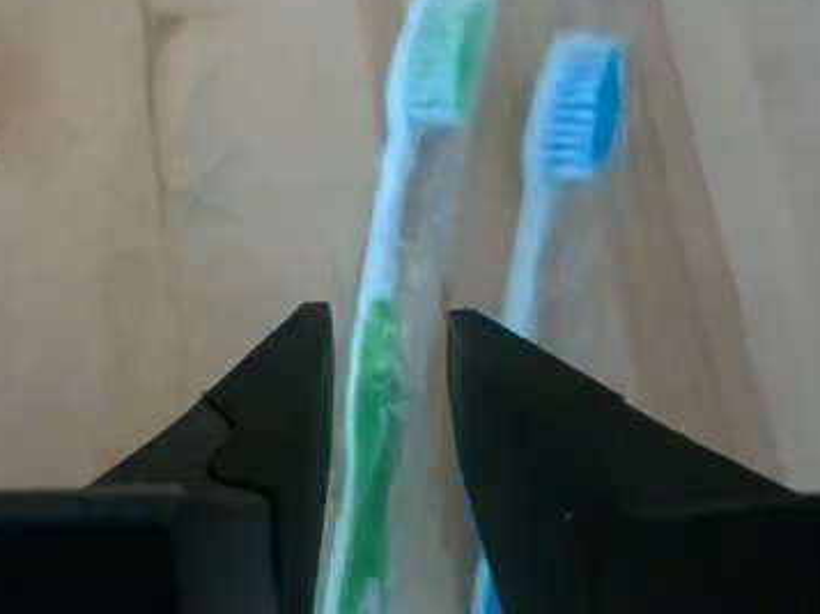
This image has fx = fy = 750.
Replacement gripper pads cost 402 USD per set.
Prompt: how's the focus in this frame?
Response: It's soft and blurry overall.

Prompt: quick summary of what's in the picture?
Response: Two toothbrushes, one green and white and one blue, lie on a wooden surface with dark gripper fingers in the foreground.

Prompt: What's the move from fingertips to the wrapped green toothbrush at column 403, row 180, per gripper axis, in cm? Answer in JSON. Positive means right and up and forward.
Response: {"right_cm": 0.5, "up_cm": 1.1, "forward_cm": 4.2}

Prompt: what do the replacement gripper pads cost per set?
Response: They cost 402 USD per set.

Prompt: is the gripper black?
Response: Yes, it's black.

